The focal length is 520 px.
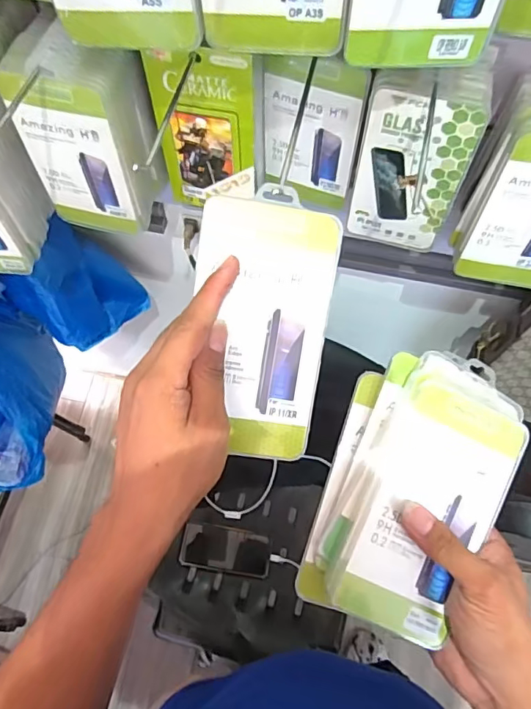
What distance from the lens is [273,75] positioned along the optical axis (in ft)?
1.413

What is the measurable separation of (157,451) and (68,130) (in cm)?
28.2

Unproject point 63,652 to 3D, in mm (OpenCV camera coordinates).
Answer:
(-119, 176, 305)

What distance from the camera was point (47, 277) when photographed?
70.1cm

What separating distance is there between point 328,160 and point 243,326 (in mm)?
234

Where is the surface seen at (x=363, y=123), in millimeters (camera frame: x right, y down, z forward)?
(81, -190, 427)

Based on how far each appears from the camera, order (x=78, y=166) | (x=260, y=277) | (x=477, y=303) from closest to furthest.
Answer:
(x=260, y=277) < (x=78, y=166) < (x=477, y=303)

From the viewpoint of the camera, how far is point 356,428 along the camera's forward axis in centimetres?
37.0

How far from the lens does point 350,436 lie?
37.0cm

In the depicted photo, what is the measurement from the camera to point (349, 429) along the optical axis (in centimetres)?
37.0

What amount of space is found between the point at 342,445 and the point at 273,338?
9.5 cm

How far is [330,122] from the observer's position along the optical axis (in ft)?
1.476

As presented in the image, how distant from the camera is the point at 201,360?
0.318 m

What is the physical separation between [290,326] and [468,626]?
21.7cm

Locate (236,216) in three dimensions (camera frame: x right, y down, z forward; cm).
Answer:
(-1.8, -8.7, 32.6)

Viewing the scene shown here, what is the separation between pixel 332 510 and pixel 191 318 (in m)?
0.167

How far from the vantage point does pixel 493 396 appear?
0.366 m

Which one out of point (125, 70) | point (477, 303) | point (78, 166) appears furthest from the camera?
point (477, 303)

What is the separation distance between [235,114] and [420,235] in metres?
0.209

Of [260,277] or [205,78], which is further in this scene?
[205,78]

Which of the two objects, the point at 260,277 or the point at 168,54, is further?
the point at 168,54

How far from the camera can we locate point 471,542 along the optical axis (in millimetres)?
356

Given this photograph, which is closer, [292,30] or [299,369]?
[299,369]
